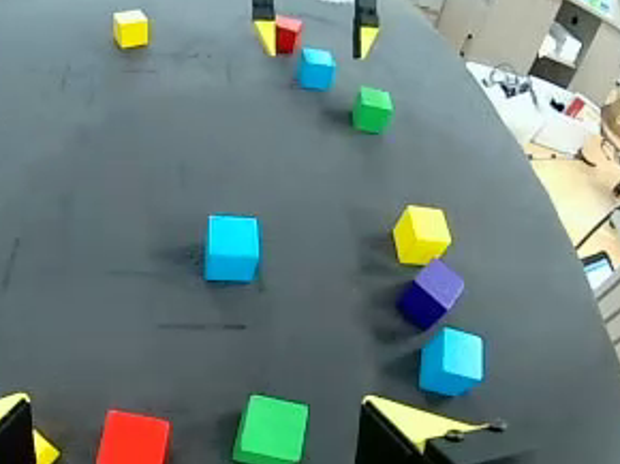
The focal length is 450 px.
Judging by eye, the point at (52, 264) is 25.4 cm from the camera.
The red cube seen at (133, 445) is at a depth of 18.0 cm.
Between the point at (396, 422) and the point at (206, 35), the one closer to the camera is the point at (396, 422).
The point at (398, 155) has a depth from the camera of 41.2 cm.
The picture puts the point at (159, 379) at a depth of 23.1 cm.
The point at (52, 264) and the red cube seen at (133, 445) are 13.9 cm apart.
